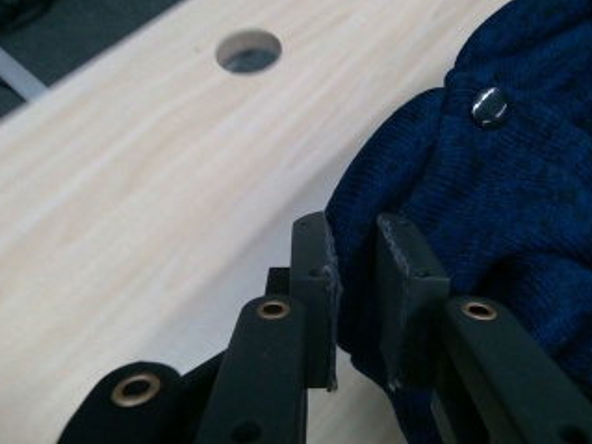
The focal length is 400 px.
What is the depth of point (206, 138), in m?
0.27
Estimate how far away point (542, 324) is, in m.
0.09
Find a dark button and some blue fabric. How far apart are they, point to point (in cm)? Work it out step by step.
Dark button: at (490, 104), depth ≈ 11.4 cm
Blue fabric: at (553, 201), depth ≈ 10.6 cm
Gap in the image plane ≈ 3.1 cm
Depth gap = 11.4 − 10.6 = 0.8 cm
Straight-line distance = √(gap in the image plane² + depth gap²) = √(3.1² + 0.8²) = 3.2 cm
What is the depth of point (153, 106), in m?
0.28
